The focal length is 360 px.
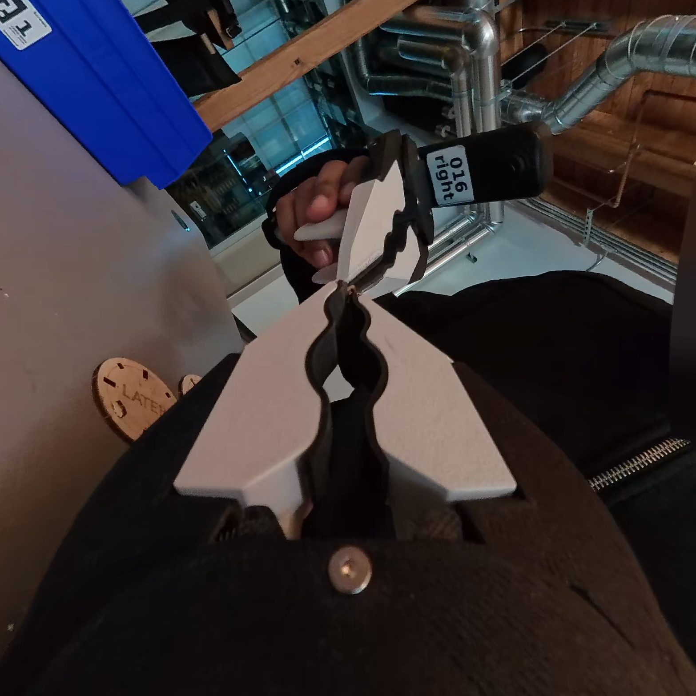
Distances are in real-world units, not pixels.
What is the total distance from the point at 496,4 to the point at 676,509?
3.515 m

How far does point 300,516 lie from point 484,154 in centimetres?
24.3

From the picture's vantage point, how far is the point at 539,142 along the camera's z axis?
0.677 feet

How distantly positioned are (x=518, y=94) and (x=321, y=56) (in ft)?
4.498

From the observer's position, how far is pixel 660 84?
2084 millimetres

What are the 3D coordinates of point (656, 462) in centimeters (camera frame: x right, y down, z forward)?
(17.5, 6.4, 20.5)

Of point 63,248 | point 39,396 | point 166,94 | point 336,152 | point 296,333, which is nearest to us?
point 296,333

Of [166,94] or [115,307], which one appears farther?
[166,94]

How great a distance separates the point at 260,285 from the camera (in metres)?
3.292

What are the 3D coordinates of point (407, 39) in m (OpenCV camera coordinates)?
(0.453, -2.389, 2.596)

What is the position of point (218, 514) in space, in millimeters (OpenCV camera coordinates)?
(-22, 28, 63)

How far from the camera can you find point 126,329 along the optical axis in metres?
0.205

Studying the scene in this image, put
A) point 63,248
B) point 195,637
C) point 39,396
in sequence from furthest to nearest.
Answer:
point 63,248 > point 39,396 > point 195,637

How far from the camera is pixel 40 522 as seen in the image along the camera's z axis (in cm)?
10.7

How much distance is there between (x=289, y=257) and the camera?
291 millimetres

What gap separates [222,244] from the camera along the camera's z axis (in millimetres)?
3889

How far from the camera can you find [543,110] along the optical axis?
2150 mm

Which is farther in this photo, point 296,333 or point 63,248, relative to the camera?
point 63,248

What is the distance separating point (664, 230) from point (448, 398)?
137.42 inches

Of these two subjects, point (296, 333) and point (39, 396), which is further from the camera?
point (39, 396)

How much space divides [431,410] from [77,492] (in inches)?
4.69

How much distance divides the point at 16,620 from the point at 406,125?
4433 mm

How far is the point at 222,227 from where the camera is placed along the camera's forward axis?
14.426 feet
